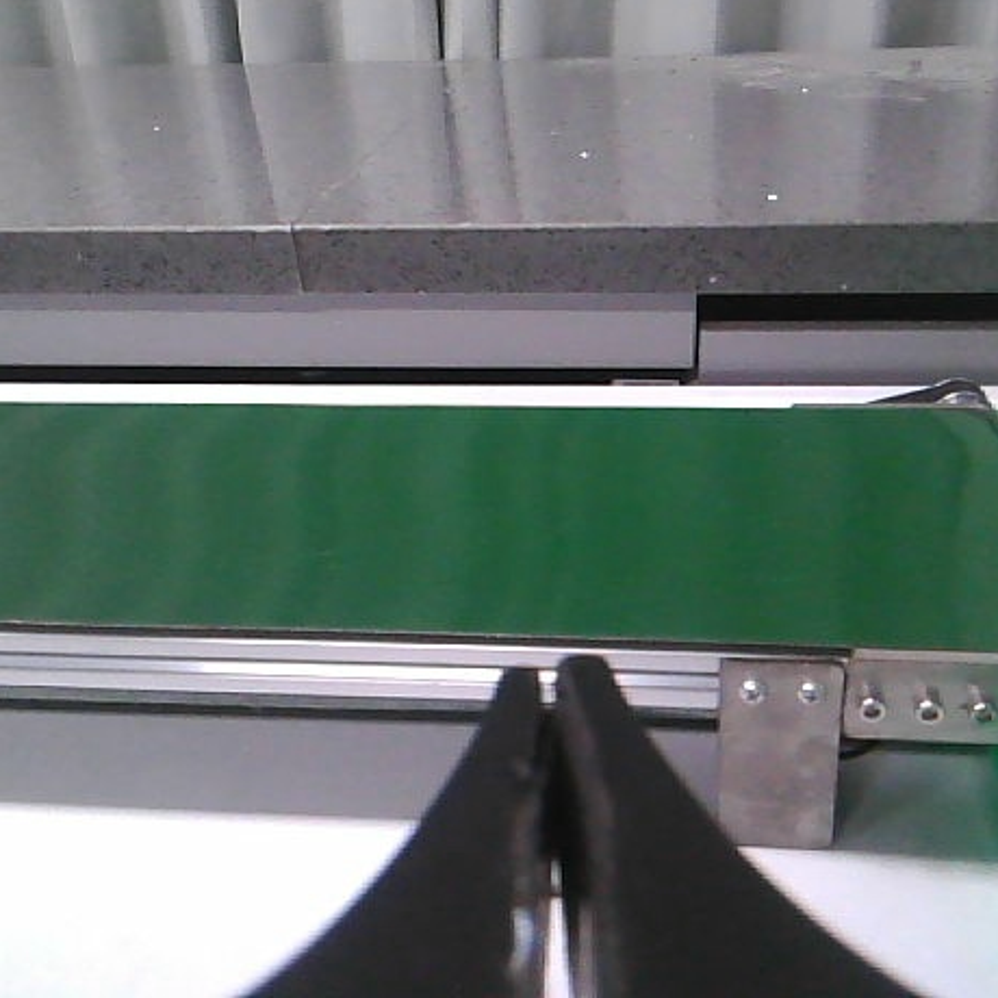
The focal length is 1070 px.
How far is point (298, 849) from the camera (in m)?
0.332
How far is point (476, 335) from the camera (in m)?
0.624
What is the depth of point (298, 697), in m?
0.319
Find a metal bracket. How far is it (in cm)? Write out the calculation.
Location: (779, 704)
Opposite edges: (721, 749), (838, 755)
Span in pixels = sqrt((838 - 721)^2 + (755 - 749)^2) = 117 px
Real span: about 3.3 cm
Depth = focal length * real span / span in pixels = 1070 * 3.3 / 117 = 30.2 cm
